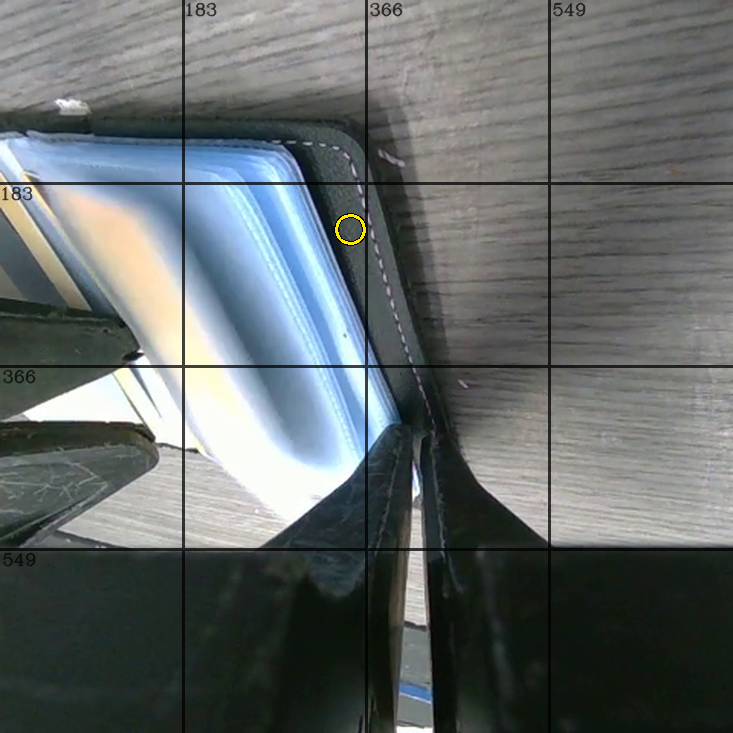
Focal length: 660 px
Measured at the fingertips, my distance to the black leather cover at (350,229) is 56 millimetres.
